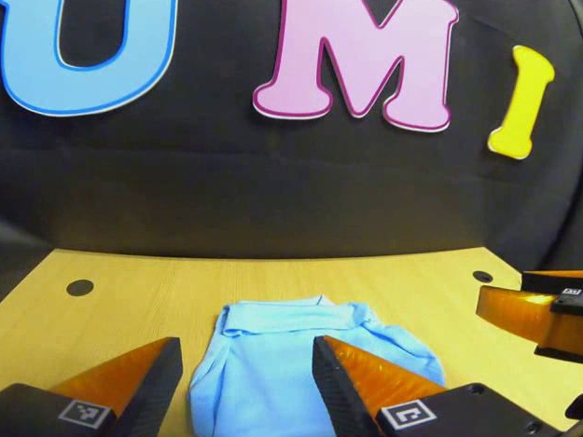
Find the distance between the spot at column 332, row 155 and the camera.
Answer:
approximately 462 millimeters
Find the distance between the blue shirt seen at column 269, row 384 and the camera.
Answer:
approximately 298 millimeters
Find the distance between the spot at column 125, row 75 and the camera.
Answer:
approximately 318 millimeters
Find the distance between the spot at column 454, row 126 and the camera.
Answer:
approximately 459 millimeters
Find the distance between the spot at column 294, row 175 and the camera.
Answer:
approximately 472 millimeters
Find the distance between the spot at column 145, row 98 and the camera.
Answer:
approximately 349 millimeters
